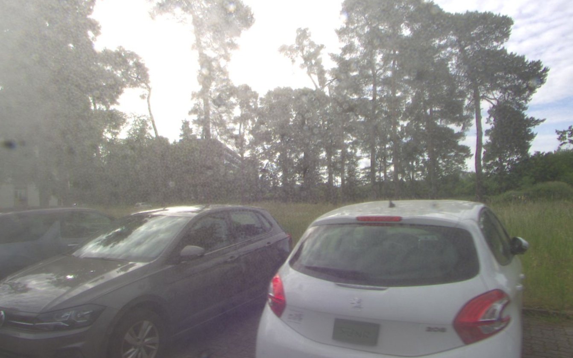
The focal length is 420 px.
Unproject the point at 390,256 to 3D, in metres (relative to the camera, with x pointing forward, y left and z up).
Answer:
(2.74, -0.67, -0.49)

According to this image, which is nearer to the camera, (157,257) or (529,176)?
(157,257)

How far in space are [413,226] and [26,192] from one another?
74808mm

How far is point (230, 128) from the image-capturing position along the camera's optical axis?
61.9 metres

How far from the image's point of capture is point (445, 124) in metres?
47.3

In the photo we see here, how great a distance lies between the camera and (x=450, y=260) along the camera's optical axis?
254 cm

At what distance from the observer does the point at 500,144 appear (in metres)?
41.0

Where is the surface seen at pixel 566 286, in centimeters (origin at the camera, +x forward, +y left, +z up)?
(579, -378, -141)

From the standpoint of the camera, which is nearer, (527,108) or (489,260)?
(489,260)

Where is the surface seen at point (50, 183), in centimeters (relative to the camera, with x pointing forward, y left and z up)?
(3206, 1854, -33)

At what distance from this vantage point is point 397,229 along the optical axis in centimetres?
281

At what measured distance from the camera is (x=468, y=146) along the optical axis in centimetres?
5023

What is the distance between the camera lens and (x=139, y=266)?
3799mm

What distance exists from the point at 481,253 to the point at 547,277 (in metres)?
4.22

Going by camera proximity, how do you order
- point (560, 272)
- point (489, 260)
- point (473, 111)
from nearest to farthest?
1. point (489, 260)
2. point (560, 272)
3. point (473, 111)

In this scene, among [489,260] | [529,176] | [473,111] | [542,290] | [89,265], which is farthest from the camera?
[529,176]

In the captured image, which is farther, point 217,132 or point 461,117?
point 217,132

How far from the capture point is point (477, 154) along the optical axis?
42536 mm

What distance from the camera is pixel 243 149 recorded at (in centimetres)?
5432

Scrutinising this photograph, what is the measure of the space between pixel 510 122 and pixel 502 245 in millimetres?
44903

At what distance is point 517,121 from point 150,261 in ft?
147

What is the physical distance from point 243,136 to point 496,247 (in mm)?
54422

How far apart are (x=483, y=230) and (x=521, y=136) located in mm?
43113
